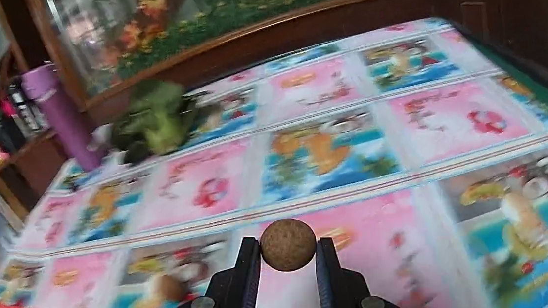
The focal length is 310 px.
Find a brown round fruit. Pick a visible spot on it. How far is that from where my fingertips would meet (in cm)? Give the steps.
Where the fingertips would meet: pixel (289, 251), depth ≈ 12.9 cm
Brown round fruit: pixel (289, 240), depth ≈ 11.4 cm
Forward = object depth - fingertip depth = 11.4 - 12.9 = -1.5 cm
Right of the fingertips ≈ 0.0 cm
Down from the fingertips ≈ -0.9 cm
Total distance = √(forward² + right² + down²) = √((-1.5)² + 0.0² + (-0.9)²) = 1.7 cm
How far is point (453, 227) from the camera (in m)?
0.184
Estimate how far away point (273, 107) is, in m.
0.412
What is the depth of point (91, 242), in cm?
30.1
